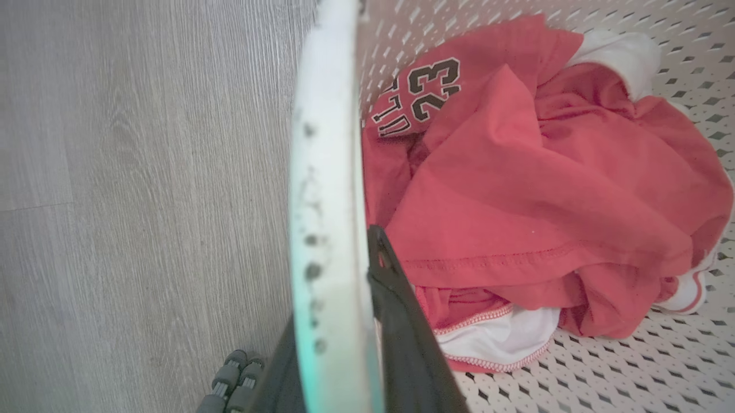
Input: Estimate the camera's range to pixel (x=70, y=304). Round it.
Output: 0.33 m
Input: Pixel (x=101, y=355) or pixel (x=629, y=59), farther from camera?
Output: Pixel (x=101, y=355)
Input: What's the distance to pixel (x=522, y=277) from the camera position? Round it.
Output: 0.15 m
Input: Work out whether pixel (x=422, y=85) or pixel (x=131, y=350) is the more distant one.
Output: Pixel (x=131, y=350)
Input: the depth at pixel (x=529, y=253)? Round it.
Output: 0.15 m
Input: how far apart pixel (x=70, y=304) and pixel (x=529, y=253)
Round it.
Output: 0.51 m
